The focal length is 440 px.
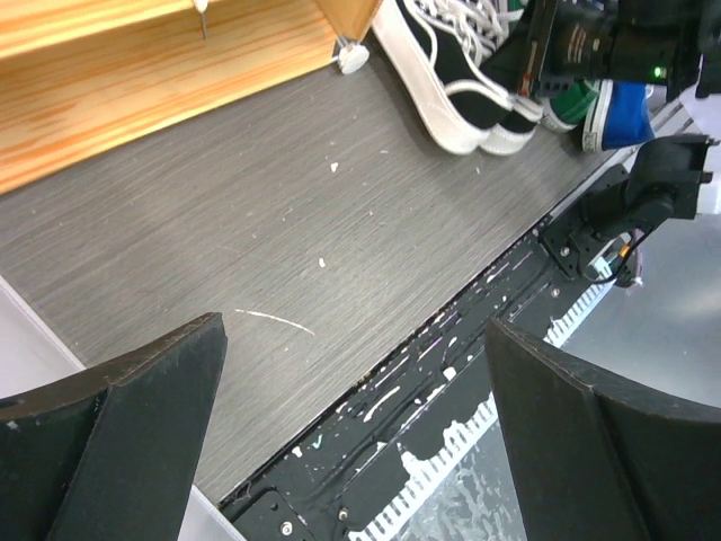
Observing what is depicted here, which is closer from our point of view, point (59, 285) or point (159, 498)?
point (159, 498)

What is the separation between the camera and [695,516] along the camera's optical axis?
0.206 feet

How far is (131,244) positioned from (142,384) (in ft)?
1.12

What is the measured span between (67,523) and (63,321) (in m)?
0.35

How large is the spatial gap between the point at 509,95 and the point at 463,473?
0.40 metres

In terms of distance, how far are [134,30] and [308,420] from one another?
40.0 centimetres

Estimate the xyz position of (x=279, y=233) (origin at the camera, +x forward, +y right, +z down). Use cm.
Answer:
(43.8, -8.0, -3.8)

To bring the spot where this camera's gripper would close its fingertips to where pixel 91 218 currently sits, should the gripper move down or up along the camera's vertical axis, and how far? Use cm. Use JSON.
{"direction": "up", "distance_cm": 6.4}

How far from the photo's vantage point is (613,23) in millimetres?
373

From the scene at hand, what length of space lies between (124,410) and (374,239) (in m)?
0.40

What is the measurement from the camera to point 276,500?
385mm

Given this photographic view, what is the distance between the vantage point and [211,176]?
0.42 metres

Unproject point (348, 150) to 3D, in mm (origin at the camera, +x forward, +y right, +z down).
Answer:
(483, -14, -133)

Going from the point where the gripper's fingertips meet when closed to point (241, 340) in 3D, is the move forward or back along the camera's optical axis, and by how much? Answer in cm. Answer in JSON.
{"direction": "forward", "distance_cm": 25.6}

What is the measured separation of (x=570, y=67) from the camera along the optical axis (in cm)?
40.7

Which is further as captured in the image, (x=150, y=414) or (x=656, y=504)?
(x=150, y=414)

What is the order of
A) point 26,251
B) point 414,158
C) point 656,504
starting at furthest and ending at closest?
point 414,158 → point 26,251 → point 656,504

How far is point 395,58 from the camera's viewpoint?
0.48 meters

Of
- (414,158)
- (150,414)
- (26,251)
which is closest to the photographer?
(150,414)

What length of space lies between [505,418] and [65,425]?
0.11 m

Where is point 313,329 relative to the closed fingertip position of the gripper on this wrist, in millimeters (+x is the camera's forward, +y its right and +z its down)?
(281, -44, 39)

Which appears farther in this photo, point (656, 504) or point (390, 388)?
point (390, 388)

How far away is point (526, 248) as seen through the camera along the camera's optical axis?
542 millimetres

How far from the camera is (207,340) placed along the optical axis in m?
0.13

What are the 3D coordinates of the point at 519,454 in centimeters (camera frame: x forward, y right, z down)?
(11.8, 4.3, 4.9)

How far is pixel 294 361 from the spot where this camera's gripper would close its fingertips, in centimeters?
28.4

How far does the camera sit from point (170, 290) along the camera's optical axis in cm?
39.3
